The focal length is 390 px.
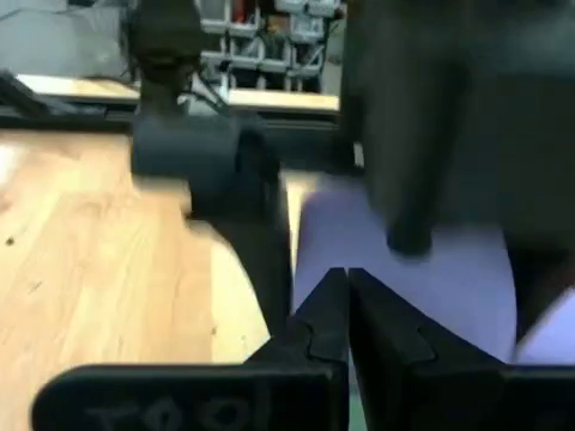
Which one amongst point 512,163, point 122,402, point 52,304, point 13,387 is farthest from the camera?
point 52,304

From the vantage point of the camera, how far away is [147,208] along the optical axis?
0.350 metres

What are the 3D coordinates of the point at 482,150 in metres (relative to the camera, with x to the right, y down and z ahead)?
(0.034, -0.011, 0.066)

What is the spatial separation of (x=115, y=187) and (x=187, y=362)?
20.2cm

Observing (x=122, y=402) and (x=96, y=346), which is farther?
(x=96, y=346)

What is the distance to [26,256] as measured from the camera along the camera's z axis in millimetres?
292

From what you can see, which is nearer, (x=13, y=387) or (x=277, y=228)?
(x=277, y=228)

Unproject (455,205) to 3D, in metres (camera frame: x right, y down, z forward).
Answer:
(0.033, -0.002, 0.073)

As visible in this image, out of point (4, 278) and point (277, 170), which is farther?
point (4, 278)

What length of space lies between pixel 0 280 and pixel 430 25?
0.316 meters

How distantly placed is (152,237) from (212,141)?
0.228 m

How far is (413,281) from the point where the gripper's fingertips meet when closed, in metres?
0.022

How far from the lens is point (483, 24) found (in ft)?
0.186

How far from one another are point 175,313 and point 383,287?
8.28 inches

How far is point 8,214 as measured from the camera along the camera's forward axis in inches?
12.71

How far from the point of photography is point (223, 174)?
118mm

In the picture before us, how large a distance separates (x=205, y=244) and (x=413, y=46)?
281 mm

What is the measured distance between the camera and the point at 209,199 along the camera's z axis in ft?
0.406

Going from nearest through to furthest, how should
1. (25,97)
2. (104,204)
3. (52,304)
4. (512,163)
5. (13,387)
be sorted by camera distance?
(512,163), (13,387), (52,304), (104,204), (25,97)

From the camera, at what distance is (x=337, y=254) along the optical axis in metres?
0.116

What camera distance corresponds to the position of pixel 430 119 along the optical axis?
6.5cm

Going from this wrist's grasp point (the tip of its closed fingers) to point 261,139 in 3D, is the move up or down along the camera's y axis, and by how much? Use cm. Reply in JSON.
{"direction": "up", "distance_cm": 4.4}

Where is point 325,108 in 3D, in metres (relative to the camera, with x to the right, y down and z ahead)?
(0.048, -0.136, 0.487)

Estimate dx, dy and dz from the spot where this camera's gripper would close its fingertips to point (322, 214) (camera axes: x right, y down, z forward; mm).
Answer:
(-5, -19, 10)

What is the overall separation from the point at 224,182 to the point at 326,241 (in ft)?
0.118

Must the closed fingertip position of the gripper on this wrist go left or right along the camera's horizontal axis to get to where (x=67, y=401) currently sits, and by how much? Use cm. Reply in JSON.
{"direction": "left", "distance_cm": 3.6}

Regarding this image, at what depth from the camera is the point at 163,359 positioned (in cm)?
23.8
